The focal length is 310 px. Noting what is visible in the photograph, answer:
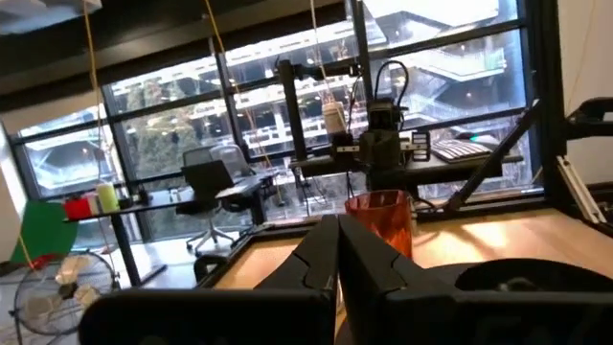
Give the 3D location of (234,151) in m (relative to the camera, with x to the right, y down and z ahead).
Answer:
(-0.812, -0.256, 3.358)

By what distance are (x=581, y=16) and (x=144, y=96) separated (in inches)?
153.14

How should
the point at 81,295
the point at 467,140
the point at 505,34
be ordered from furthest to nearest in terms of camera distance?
the point at 505,34 > the point at 81,295 > the point at 467,140

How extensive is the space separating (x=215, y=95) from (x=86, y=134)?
1746 millimetres

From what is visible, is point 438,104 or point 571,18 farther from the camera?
point 438,104

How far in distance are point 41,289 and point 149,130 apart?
76.95 inches

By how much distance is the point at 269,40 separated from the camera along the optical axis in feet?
10.929

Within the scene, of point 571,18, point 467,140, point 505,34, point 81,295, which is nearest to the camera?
point 467,140

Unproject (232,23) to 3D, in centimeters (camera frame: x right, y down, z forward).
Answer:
(-79.8, -157.7, 319.7)

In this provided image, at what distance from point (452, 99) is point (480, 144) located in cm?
220.1

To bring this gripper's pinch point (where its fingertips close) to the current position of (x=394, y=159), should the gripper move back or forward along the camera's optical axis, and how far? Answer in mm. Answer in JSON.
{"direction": "forward", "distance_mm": 469}

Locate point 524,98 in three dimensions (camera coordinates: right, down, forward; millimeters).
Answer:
(2095, -752, 2987)

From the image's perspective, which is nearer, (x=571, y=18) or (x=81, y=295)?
(x=571, y=18)

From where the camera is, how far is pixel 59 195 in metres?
3.963

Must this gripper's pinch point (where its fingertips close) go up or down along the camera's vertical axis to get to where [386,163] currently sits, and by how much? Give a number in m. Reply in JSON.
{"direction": "up", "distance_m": 0.042}

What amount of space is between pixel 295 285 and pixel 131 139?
13.987ft

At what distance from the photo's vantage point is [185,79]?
11.517ft

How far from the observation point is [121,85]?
3617 millimetres

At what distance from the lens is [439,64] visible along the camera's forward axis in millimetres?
3054

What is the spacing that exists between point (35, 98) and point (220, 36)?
2.449 metres

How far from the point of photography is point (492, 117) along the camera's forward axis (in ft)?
10.000

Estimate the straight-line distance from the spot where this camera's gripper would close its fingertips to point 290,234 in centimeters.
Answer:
73.5

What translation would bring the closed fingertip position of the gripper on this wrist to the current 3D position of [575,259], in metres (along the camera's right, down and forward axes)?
(0.410, 0.113, 0.375)

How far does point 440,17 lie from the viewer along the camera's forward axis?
116.54 inches

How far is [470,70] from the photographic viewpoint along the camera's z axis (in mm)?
3016

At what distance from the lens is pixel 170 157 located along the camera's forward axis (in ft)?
12.109
